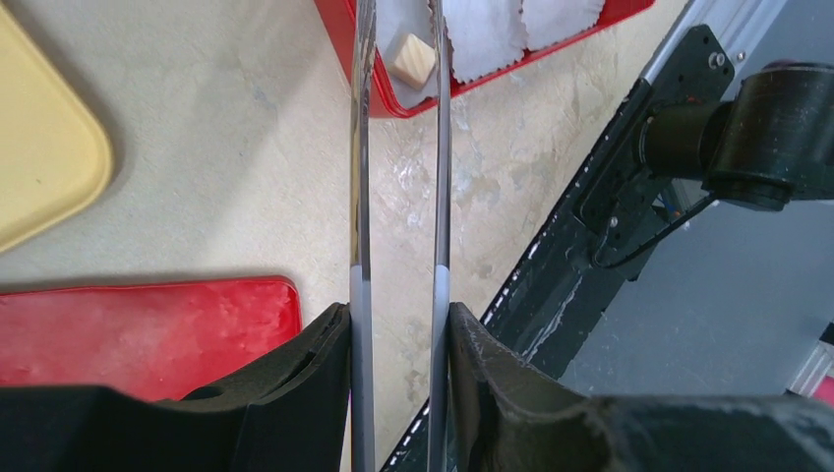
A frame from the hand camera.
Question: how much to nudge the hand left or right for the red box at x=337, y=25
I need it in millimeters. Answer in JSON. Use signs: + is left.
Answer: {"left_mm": 40}

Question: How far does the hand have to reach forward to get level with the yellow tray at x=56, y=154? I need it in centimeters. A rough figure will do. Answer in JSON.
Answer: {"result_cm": 10}

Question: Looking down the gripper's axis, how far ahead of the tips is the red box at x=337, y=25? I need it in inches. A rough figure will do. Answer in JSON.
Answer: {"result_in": 7}

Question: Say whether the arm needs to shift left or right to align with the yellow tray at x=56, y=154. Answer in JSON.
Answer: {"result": "left"}

